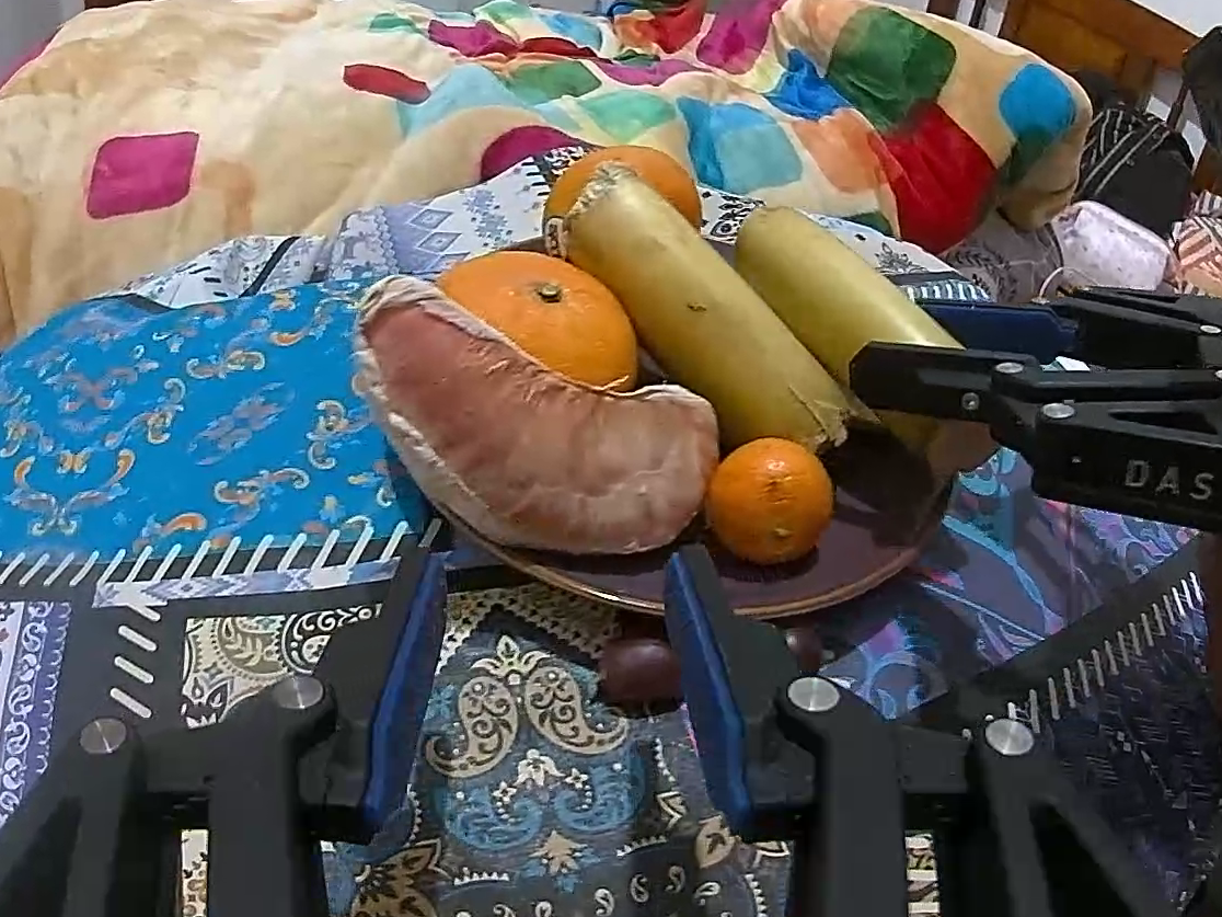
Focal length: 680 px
**Question:** Would you say the pink pomelo segment is narrower than 20 mm?
**Answer:** No.

**Question:** Keeping the pink pomelo segment where it is, which way must the wooden headboard at (1076, 22) be moved to reach it, right or left?
**Answer:** Left.

**Question:** With respect to the pink pomelo segment, where is the wooden headboard at (1076, 22) in depth from the camera: closer or farther?
**Answer:** Farther.

**Question:** Answer down or up: on screen, which way is the pink pomelo segment from the wooden headboard at (1076, 22)?
**Answer:** Down.

